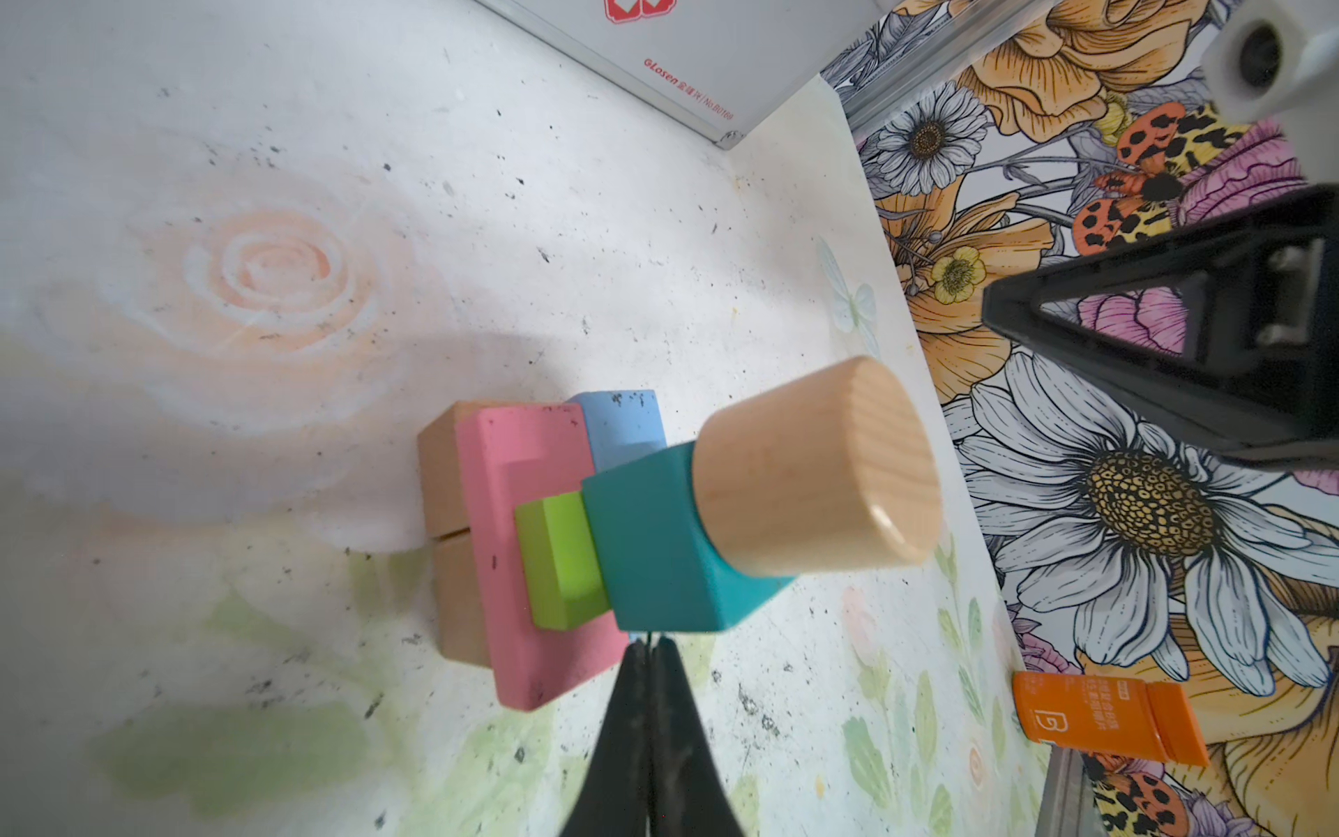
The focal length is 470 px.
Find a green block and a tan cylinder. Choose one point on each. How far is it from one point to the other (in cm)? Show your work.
Green block: at (565, 582), depth: about 9.3 cm
Tan cylinder: at (816, 478), depth: about 6.3 cm
Difference in the image plane: about 4.6 cm
Depth difference = 9.3 - 6.3 = 3.0 cm
Distance = sqrt(difference in the image plane^2 + depth difference^2) = sqrt(4.6^2 + 3.0^2) = 5.5 cm
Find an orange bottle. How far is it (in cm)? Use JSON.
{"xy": [1123, 716], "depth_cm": 36.6}
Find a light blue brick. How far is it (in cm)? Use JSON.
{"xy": [625, 428], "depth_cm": 13.3}
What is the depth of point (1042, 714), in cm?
40.0
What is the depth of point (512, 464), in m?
0.11
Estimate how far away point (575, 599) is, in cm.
9.3
